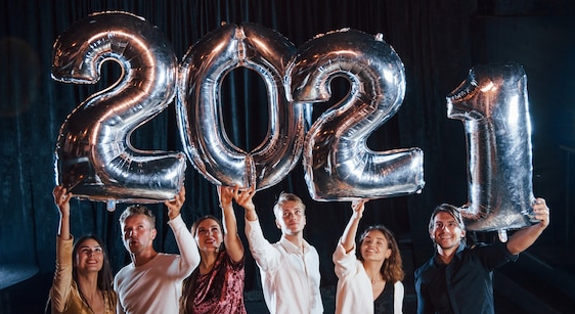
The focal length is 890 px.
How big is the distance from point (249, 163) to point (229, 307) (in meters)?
0.86

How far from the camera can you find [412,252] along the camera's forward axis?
6.66 metres

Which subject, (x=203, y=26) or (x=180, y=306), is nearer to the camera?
(x=180, y=306)

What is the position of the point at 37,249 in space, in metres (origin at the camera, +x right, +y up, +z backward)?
(-1.85, -0.68, -6.61)

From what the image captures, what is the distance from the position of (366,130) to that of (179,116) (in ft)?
2.39

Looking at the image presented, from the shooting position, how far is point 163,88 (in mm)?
3397

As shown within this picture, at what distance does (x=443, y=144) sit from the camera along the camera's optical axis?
668cm

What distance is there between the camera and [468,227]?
371cm

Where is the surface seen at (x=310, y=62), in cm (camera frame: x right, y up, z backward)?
(8, 34, -326)

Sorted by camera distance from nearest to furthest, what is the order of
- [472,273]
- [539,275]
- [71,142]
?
[71,142] → [472,273] → [539,275]

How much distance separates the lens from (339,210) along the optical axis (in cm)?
674

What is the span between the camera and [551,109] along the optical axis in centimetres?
677

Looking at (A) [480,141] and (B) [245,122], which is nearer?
(A) [480,141]

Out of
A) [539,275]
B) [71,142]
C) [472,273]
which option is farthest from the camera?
[539,275]

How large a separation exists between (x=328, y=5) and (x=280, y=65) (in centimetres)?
321

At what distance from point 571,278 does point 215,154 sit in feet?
10.2

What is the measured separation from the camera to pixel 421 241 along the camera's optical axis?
6706 mm

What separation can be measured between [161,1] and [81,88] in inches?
34.3

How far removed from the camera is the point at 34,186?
6.63 metres

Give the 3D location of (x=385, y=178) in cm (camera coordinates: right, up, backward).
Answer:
(38, -8, -346)

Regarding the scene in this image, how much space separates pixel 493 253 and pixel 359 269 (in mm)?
614

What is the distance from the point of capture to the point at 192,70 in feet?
11.2
